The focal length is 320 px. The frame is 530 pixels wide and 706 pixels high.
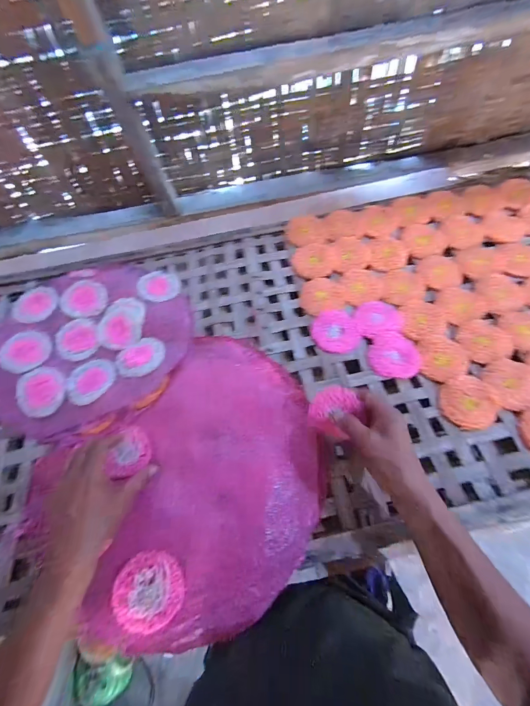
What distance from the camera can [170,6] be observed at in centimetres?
63.1

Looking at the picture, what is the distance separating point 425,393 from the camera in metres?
0.491

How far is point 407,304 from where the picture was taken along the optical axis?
22.16 inches

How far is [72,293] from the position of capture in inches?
23.25

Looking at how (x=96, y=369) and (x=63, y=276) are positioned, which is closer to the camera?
(x=96, y=369)

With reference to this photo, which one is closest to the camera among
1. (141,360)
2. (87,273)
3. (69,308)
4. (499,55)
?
(141,360)

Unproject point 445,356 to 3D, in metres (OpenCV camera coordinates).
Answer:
(0.286, 0.005, 0.512)

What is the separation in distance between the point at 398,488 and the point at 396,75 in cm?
87.1

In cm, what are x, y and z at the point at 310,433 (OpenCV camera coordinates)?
(6.4, 11.1, 45.0)

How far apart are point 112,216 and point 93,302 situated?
413mm

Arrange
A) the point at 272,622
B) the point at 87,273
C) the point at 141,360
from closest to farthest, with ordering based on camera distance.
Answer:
the point at 272,622
the point at 141,360
the point at 87,273

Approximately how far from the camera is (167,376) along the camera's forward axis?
0.508 m

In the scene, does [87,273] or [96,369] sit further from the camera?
[87,273]

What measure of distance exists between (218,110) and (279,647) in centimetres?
100.9

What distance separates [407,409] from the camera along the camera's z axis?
0.482 metres

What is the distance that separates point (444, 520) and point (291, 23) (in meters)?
0.915

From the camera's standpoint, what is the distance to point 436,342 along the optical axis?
0.523m

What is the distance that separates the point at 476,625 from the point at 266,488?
0.249 meters

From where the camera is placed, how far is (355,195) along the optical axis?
80.7 cm

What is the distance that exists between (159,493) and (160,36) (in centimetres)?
86.1

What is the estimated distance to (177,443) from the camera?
45.4 cm

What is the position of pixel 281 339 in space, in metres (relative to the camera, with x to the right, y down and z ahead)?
(0.028, -0.023, 0.551)

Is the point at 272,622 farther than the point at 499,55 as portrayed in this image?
No
